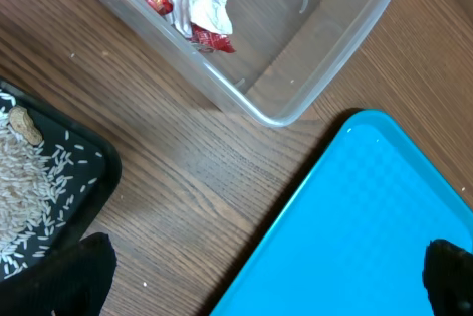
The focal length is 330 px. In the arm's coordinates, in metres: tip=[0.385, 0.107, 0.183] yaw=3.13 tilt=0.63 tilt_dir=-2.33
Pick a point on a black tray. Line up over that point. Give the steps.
Black tray: at (102, 169)
Where the gripper would land: (165, 173)
Gap right in the picture ~ -0.046 m
Gap up in the picture ~ 0.006 m
Picture right, in the arm's axes = (cos(yaw), sin(yaw)) = (cos(3.13), sin(3.13)) = (-1.000, 0.012)
Picture up, in the arm's axes = (-sin(yaw), cos(yaw)) = (-0.012, -1.000)
Move = gap right * picture right + gap up * picture up = -0.046 * (-1.000, 0.012) + 0.006 * (-0.012, -1.000) = (0.046, -0.007) m
New position = tip + move = (0.385, 0.107) + (0.046, -0.007) = (0.431, 0.100) m
Distance to move = sqrt(0.046**2 + (-0.007)**2) = 0.047 m
Lined up to begin with (within 0.02 m)? 0.047 >= 0.02, so no
